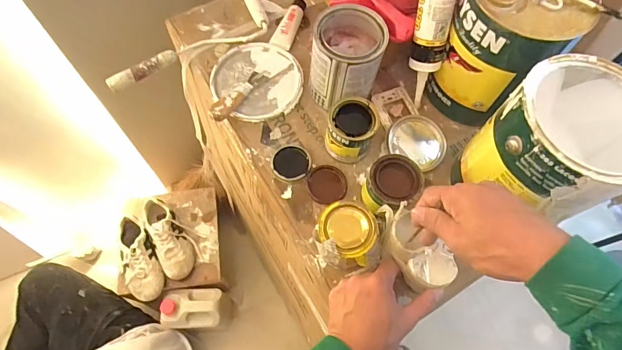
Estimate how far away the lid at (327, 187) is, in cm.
57.2
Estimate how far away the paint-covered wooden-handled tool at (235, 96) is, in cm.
61.0
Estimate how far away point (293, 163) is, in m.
0.582
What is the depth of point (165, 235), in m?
1.095
